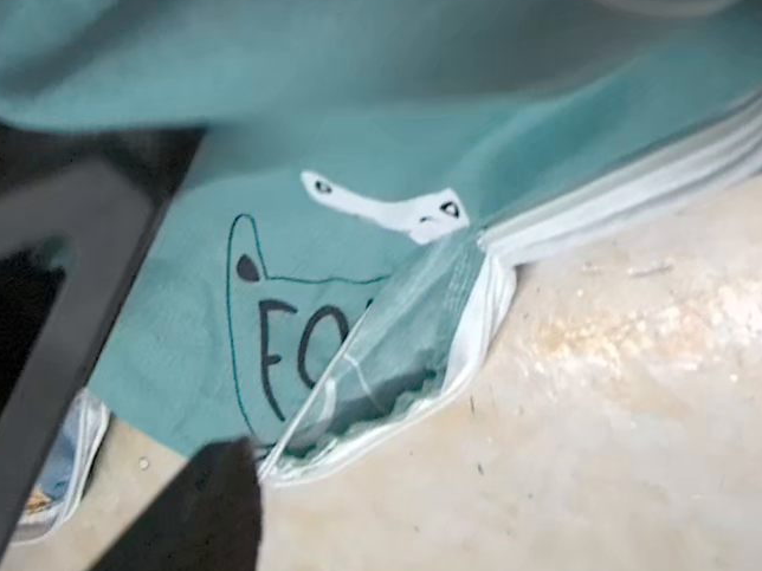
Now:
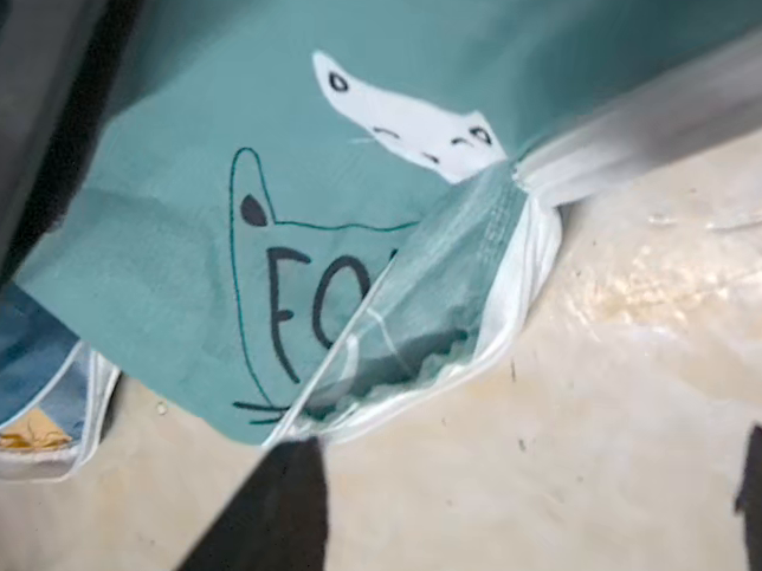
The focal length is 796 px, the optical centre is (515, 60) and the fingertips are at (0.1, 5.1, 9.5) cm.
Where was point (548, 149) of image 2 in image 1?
[508, 224]
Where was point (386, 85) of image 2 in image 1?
[362, 192]
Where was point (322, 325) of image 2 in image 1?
[306, 367]
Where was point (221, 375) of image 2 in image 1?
[215, 416]
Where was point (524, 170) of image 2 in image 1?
[488, 239]
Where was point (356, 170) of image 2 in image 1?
[339, 232]
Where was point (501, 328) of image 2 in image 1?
[464, 365]
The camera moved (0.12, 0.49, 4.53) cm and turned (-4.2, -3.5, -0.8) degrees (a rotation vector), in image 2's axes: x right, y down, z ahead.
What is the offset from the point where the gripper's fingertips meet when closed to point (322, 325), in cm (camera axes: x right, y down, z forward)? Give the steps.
Match in image 1: (306, 367)
Lens distortion: small
Without the rotation = (306, 367) rotated by (4.2, 3.5, 0.8) degrees = (358, 295)
Disparity in x = 358 − 322 = 36 px
Pixels from centre = 358 − 515 = -157 px
Depth = (focal length × move right − pixels from centre × move ahead) ÷ disparity = (796 × 0.12 − (-157) × 4.53) ÷ 36 = (95.52 − (-711.21)) ÷ 36 = 806.73 ÷ 36 = 22.4 cm
Right of the camera ≈ -5.4 cm
Down from the camera ≈ 7.0 cm
Offset = (right, down, depth) − fingertips = (-5.4, 7.0, 22.4) − (0.1, 5.1, 9.5) = (-5.5, 1.9, 12.9) cm
Would closing now pinch that exact spot? no
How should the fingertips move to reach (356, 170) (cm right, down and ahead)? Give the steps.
Match in image 1: (339, 232)
Lens distortion: small
Without the rotation = (339, 232) rotated by (4.2, 3.5, 0.8) degrees = (389, 168)
Disparity in x = 389 − 356 = 33 px
Pixels from centre = 389 − 515 = -126 px
Depth = (focal length × move right − pixels from centre × move ahead) ÷ disparity = (796 × 0.12 − (-126) × 4.53) ÷ 33 = (95.52 − (-570.78)) ÷ 33 = 666.3 ÷ 33 = 20.2 cm
Right of the camera ≈ -4.0 cm
Down from the camera ≈ 2.6 cm
Offset = (right, down, depth) − fingertips = (-4.0, 2.6, 20.2) − (0.1, 5.1, 9.5) = (-4.1, -2.5, 10.7) cm
Would closing now pinch that exact spot? no
